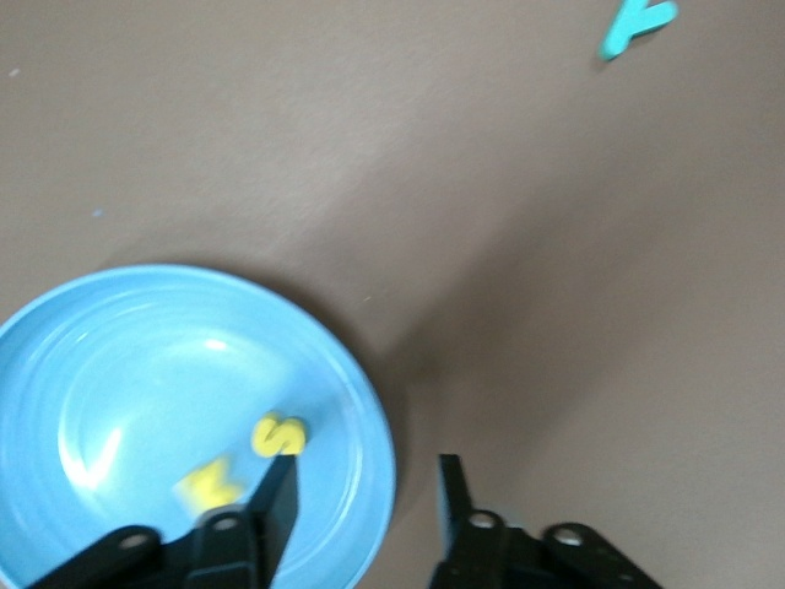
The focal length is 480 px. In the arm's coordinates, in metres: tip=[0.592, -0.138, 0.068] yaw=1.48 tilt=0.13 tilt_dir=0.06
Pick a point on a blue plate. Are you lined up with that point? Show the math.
Blue plate: pixel (142, 373)
Where the gripper would land: (371, 411)
Offset right in the image ≈ -0.109 m
Offset up in the image ≈ 0.015 m
Image right, in the arm's axes = (cos(yaw), sin(yaw)) = (cos(1.48), sin(1.48)) = (0.091, 0.996)
Image up, in the arm's axes = (-sin(yaw), cos(yaw)) = (-0.996, 0.091)
Move = offset right × image right + offset up × image up = -0.109 × (0.091, 0.996) + 0.015 × (-0.996, 0.091) = (-0.025, -0.107) m
Target = tip + move = (0.592, -0.138) + (-0.025, -0.107) = (0.567, -0.245) m
Distance to move = √((-0.025)² + (-0.107)²) = 0.110 m
Lined up (within 0.02 m)? 0.110 ≥ 0.02, so no
